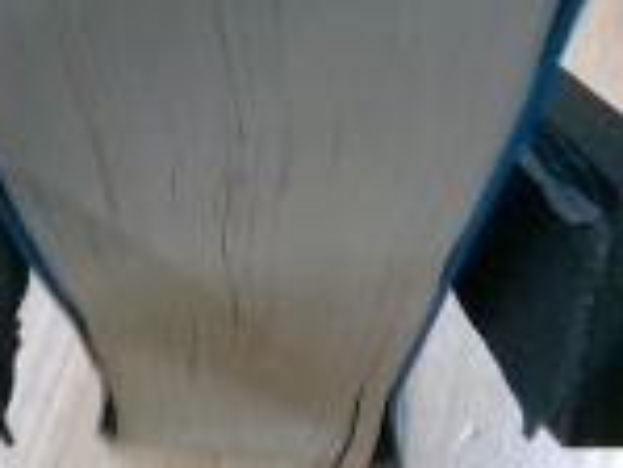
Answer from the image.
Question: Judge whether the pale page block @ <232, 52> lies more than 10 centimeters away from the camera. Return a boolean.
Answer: false

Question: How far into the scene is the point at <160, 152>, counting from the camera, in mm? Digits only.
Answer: 74

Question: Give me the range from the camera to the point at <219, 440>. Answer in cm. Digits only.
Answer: 14.5

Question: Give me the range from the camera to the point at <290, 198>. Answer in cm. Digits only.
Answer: 8.0

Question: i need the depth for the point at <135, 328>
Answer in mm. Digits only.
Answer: 100

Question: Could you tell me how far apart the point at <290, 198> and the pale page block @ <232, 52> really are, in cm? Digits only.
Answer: 1.8

